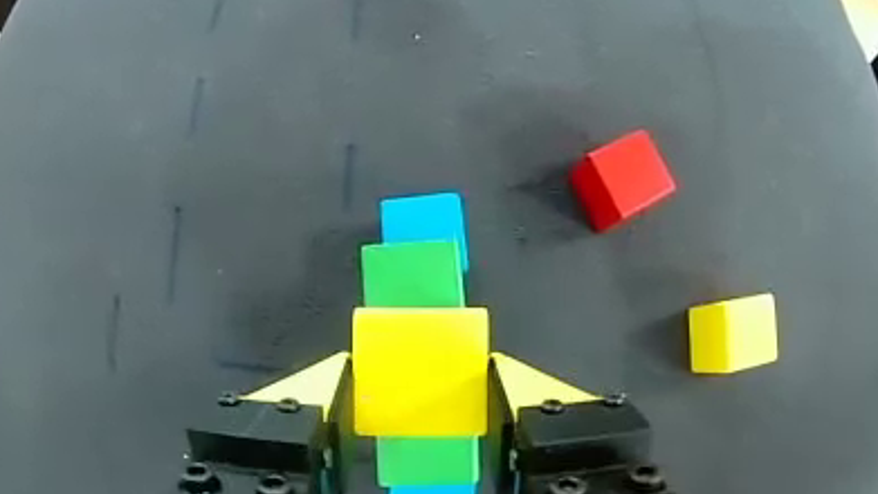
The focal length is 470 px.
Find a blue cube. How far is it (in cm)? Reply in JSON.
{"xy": [430, 216], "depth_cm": 17.3}
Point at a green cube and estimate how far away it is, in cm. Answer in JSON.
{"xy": [405, 272], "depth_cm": 13.9}
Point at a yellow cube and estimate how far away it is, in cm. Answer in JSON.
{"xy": [421, 360], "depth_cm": 10.4}
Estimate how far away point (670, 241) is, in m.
0.199
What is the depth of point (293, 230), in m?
0.204
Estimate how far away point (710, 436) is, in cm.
16.8
